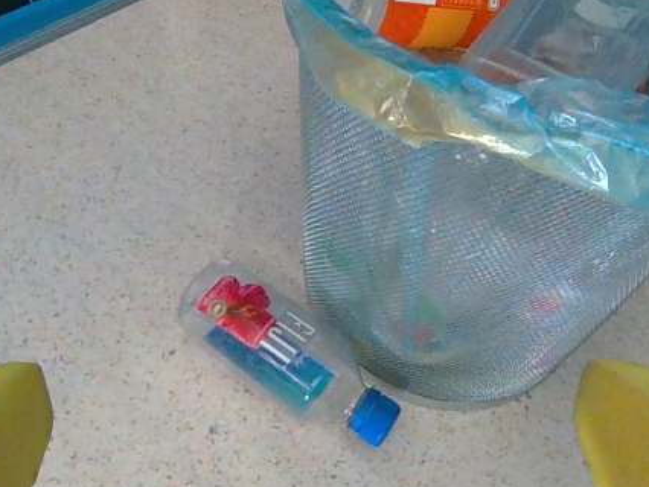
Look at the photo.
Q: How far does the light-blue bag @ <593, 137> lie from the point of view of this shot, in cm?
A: 18.5 centimeters
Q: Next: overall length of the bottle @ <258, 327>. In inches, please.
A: 6.4 inches
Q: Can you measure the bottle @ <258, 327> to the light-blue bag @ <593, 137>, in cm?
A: 25.9 centimeters
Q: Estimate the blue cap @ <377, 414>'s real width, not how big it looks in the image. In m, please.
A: 0.024 meters
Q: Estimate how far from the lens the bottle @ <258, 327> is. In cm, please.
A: 38.5 centimeters
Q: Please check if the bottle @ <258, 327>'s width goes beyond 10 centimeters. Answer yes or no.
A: No
